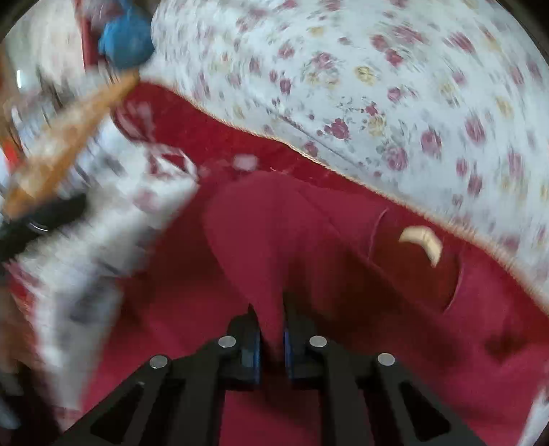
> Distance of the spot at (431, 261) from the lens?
6.3 inches
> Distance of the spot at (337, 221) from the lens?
7.2 inches
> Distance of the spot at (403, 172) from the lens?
8.4 inches
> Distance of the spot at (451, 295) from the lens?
5.2 inches
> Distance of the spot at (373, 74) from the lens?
7.6 inches
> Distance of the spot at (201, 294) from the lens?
5.2 inches
